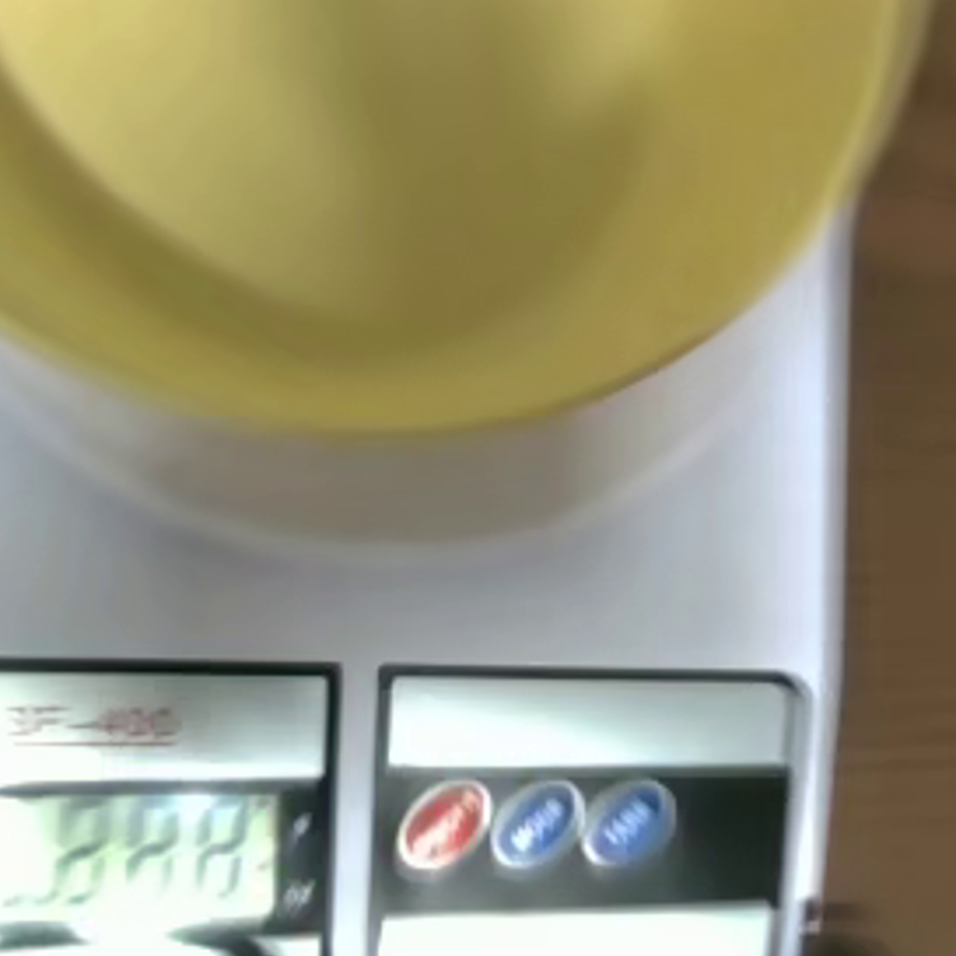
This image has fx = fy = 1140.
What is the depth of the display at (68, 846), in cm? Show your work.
Real size ≈ 1.9 cm
Edge pixels: (68, 793), (68, 926)
Apparent size = 926 - 793 = 133 px
Depth = focal length × real size / apparent size = 1140 × 1.9 / 133 = 16.3 cm
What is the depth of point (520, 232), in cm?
15.2
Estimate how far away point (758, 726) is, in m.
0.183
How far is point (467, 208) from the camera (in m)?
0.150
